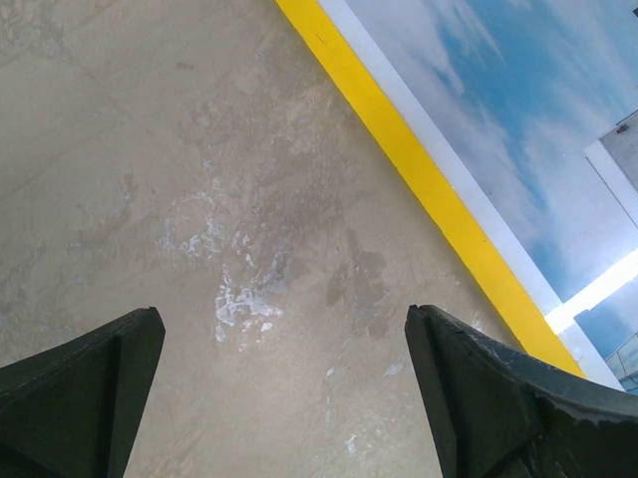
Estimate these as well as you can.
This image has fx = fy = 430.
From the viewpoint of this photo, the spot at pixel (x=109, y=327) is 0.118 m away.
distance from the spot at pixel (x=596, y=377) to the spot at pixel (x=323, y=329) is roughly 0.180 m
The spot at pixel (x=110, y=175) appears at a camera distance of 0.291 m.
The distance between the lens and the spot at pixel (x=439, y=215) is 0.266 m.
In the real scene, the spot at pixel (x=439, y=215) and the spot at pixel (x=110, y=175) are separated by 0.221 m, point to point.
